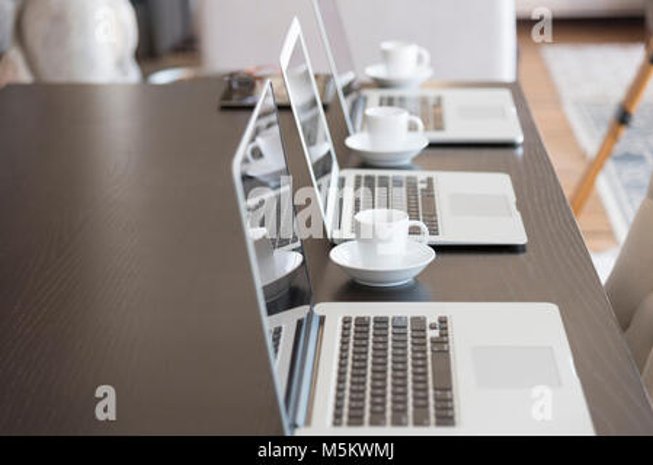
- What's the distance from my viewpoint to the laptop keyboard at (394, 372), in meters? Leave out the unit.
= 1.37
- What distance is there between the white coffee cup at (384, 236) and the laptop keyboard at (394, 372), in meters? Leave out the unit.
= 0.22
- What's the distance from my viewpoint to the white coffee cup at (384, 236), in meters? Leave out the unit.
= 1.55
